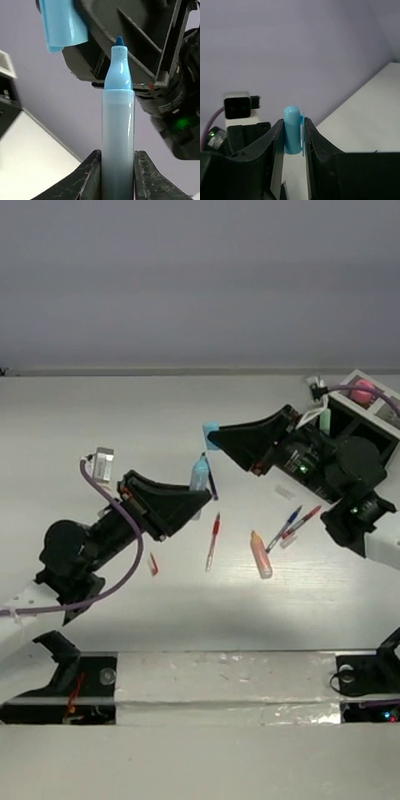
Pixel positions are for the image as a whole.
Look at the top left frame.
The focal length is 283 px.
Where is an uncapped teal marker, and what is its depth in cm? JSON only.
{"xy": [116, 163], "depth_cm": 11.9}
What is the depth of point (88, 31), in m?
0.159
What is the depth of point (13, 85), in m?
0.539
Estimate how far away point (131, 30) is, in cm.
18.2
